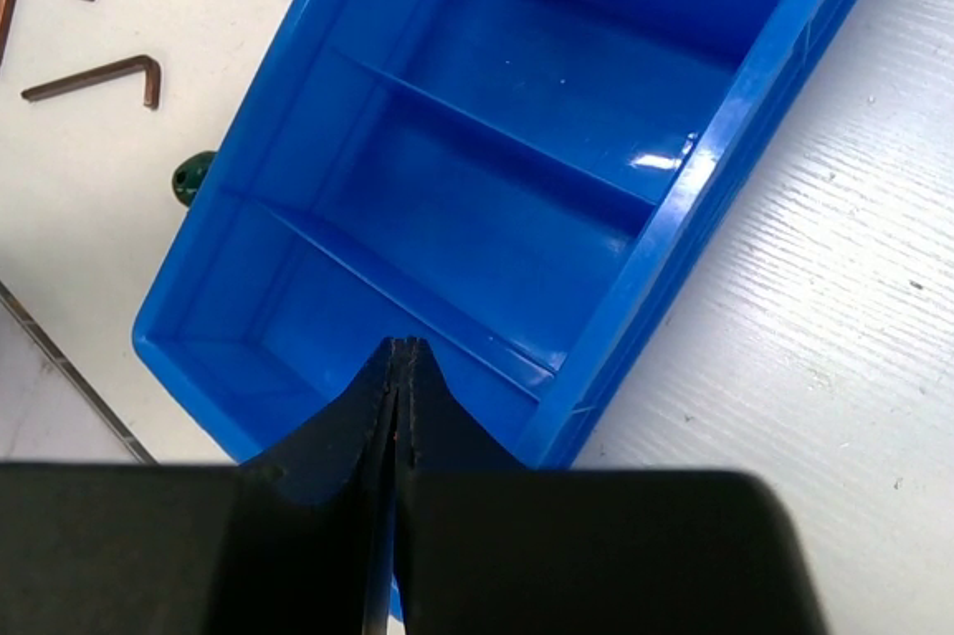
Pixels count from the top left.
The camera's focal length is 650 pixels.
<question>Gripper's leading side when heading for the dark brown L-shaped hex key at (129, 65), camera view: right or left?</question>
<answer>Left.</answer>
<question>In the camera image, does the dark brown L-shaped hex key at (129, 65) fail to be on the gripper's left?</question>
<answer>No.</answer>
